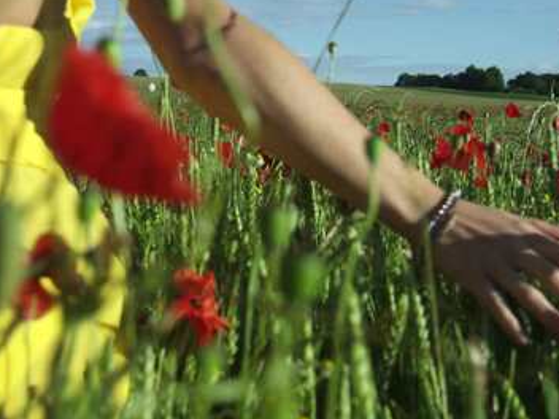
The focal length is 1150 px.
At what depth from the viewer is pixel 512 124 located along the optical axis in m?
8.19

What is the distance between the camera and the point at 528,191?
8.90 ft

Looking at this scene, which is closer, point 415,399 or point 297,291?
point 297,291

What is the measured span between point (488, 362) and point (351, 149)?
1.04 ft

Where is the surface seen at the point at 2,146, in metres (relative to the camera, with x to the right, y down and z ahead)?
(-0.35, -0.08, 1.44)

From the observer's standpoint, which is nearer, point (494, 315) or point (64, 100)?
point (64, 100)

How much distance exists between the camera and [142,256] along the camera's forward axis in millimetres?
2171

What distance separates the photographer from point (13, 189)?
1257 mm

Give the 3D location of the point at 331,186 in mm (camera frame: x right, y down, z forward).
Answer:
(67, -30, 1498)

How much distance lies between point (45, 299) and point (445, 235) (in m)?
0.83

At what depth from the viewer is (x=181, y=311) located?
3.67ft

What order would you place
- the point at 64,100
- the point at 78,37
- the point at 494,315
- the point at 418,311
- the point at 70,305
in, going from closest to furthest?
the point at 64,100
the point at 70,305
the point at 418,311
the point at 494,315
the point at 78,37

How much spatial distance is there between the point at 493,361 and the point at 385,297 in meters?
0.36

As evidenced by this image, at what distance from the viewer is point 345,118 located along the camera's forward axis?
1.47 m

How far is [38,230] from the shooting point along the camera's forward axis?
4.26 ft

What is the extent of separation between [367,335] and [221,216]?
57 centimetres

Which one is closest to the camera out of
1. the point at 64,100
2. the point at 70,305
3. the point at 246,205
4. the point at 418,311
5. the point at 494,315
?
the point at 64,100

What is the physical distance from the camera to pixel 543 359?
1.39 meters

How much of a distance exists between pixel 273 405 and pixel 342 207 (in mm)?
1474

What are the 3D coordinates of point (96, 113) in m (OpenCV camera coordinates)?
(-0.07, -0.04, 0.43)

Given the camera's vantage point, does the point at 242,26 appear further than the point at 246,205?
No

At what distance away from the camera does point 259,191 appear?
2.71m

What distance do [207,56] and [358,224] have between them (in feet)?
1.17
